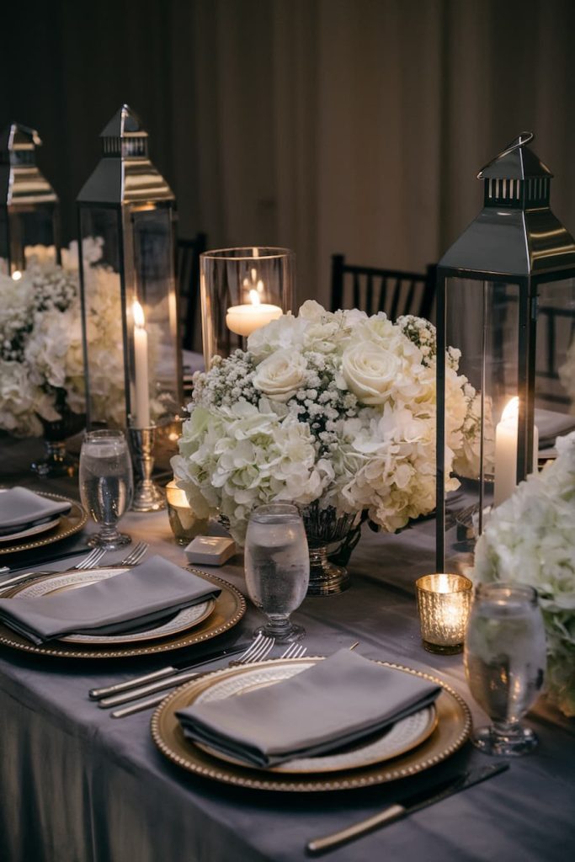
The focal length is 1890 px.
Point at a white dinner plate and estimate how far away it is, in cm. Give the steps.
Location: (326, 761)
Edge pixels: (194, 697), (414, 747)
Apparent size = √((414 − 194)² + (747 − 697)²) = 226 px
True size ≈ 23.3 cm
Distance = focal length × true size ÷ apparent size = 1890 × 23.3 ÷ 226 = 194.9 cm
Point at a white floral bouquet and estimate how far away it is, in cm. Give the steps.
Location: (325, 420)
Edge pixels: (180, 445), (475, 394)
Apparent size = √((475 − 180)² + (445 − 394)²) = 299 px
True size ≈ 37.9 cm
Distance = focal length × true size ÷ apparent size = 1890 × 37.9 ÷ 299 = 239.6 cm
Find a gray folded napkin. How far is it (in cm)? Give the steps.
Location: (308, 711)
Edge pixels: (189, 737), (437, 685)
Apparent size = √((437 − 189)² + (737 − 685)²) = 253 px
True size ≈ 26.5 cm
Distance = focal length × true size ÷ apparent size = 1890 × 26.5 ÷ 253 = 198.0 cm
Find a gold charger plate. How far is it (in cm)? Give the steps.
Location: (327, 781)
Edge pixels: (154, 740), (462, 742)
Apparent size = √((462 − 154)² + (742 − 740)²) = 308 px
True size ≈ 31.5 cm
Distance = focal length × true size ÷ apparent size = 1890 × 31.5 ÷ 308 = 193.3 cm
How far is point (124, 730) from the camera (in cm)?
204.4
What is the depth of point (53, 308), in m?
3.136
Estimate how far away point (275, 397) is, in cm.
240.4
